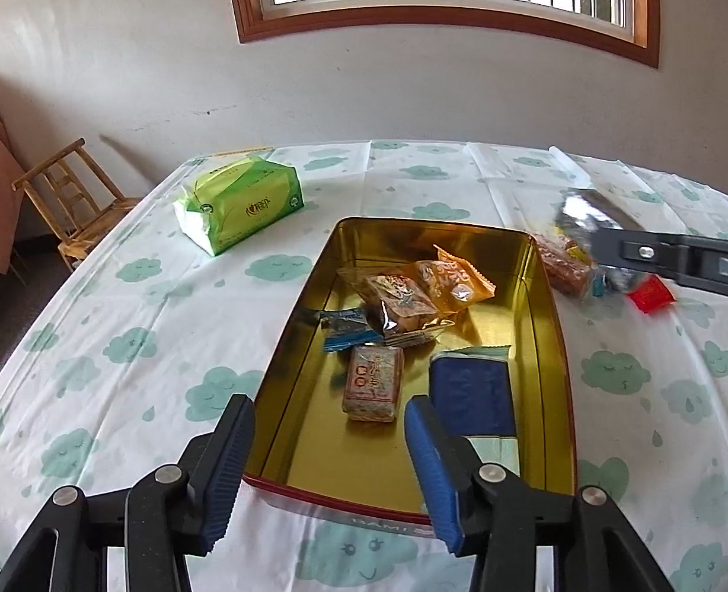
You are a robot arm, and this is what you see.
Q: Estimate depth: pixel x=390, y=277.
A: 288 mm
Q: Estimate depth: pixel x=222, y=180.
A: 378 mm
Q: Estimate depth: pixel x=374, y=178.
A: 494 mm
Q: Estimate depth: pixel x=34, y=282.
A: 1456 mm
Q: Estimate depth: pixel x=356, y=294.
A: 317 mm
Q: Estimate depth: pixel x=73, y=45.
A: 914 mm
